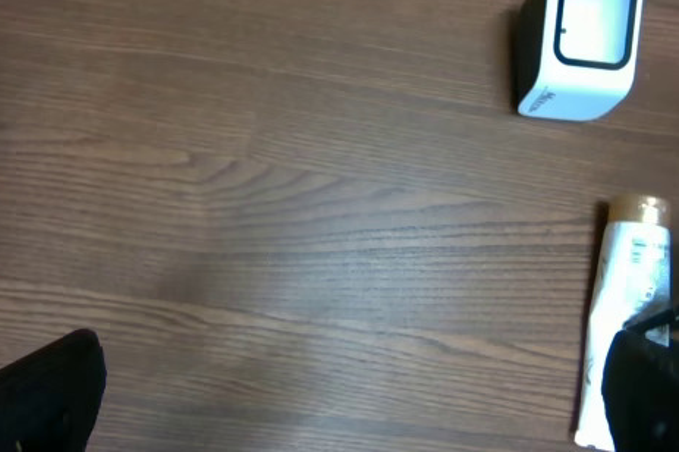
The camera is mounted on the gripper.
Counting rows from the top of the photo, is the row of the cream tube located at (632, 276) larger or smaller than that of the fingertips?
Smaller.
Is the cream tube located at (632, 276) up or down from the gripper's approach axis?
Down.
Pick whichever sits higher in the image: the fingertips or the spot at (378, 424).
The fingertips.
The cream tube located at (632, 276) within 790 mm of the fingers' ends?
Yes.
